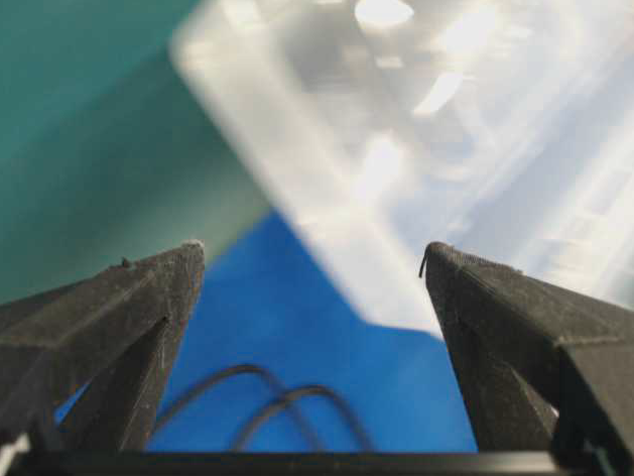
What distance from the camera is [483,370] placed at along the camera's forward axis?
0.134 m

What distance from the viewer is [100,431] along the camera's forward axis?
0.124 m

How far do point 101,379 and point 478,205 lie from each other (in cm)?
29.3

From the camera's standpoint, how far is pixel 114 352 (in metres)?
0.112

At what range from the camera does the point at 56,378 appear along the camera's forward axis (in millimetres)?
92

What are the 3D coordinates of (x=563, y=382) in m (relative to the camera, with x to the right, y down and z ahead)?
(0.035, 0.021, 0.091)

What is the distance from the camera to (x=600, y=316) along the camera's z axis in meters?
0.106

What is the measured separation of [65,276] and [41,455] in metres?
0.229

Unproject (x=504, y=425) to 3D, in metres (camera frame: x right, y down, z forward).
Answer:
(0.036, 0.036, 0.125)

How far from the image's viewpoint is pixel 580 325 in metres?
0.102

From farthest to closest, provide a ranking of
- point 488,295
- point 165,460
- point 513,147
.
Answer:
point 513,147 > point 488,295 > point 165,460

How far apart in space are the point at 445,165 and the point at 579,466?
0.313m

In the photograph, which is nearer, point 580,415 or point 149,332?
point 580,415

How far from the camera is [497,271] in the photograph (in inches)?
5.29

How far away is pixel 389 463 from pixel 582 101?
0.400m

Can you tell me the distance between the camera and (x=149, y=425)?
0.134m

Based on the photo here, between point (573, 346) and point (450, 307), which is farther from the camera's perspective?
point (450, 307)

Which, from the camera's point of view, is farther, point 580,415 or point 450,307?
point 450,307

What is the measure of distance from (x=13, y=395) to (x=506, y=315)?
0.260 feet

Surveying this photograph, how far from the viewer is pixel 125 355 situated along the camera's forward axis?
137mm

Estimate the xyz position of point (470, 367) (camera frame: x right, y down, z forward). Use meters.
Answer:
(0.032, 0.027, 0.135)

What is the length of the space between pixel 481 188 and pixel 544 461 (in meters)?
0.311

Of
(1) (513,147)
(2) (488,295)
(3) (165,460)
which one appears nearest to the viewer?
(3) (165,460)
